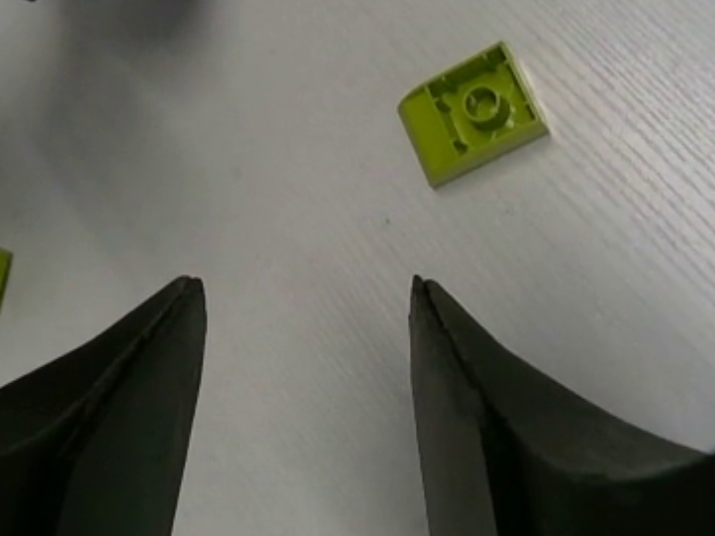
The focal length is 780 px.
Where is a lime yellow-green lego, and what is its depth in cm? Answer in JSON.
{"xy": [473, 110], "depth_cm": 28.0}
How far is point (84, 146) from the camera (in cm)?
36.4
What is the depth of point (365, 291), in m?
0.302
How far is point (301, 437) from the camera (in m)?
0.307
